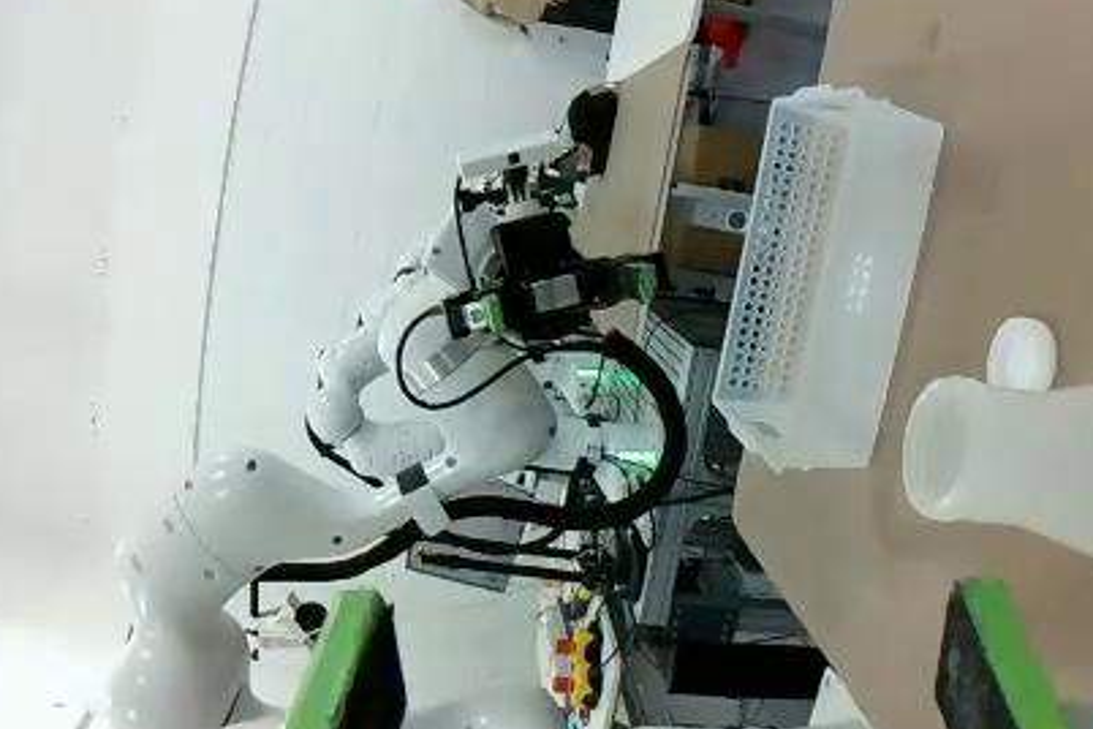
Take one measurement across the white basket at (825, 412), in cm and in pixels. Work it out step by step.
Actual size ≈ 27.4 cm
Opposite edges: (785, 466), (863, 93)
Size in the image = sqrt((863 - 785)^2 + (466 - 93)^2) = 381 px
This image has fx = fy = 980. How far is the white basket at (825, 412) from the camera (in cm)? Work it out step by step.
Depth = focal length * actual size / size in the image = 980 * 27.4 / 381 = 70.5 cm
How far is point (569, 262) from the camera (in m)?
0.672
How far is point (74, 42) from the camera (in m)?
3.651
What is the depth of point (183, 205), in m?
3.923
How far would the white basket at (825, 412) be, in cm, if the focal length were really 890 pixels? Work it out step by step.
Depth = focal length * actual size / size in the image = 890 * 27.4 / 381 = 64.0 cm
